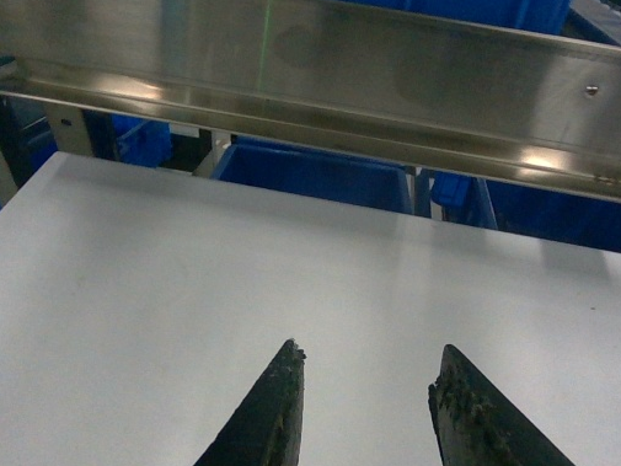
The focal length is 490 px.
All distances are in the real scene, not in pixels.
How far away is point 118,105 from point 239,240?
0.463 feet

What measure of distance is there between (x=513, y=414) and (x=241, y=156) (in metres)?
0.954

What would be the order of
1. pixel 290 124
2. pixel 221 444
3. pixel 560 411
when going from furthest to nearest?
pixel 290 124 → pixel 560 411 → pixel 221 444

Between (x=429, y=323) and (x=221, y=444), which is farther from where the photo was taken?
(x=429, y=323)

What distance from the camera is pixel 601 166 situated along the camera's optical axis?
1.177 ft

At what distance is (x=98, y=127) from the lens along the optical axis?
59.9 centimetres

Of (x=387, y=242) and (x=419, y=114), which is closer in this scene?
(x=419, y=114)

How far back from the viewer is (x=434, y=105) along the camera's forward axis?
341 millimetres

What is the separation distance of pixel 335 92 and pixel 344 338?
17.3 centimetres

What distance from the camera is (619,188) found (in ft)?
1.199

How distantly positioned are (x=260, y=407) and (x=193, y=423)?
0.817 ft

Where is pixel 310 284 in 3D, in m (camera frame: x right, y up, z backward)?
(0.000, -0.040, -0.378)

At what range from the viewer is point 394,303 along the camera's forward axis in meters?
0.370

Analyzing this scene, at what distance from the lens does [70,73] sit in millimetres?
386

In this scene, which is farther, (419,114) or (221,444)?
(419,114)

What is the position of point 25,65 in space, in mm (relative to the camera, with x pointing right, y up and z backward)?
(-223, 131, -393)

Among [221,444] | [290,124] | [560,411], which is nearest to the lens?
[221,444]

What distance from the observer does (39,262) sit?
0.381 meters

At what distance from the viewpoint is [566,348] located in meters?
0.354

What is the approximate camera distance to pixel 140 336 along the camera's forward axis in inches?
13.44

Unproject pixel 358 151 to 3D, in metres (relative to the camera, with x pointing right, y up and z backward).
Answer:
(0.036, 0.062, -0.377)

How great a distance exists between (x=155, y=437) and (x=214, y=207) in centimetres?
20.2

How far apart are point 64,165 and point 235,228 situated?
0.593ft
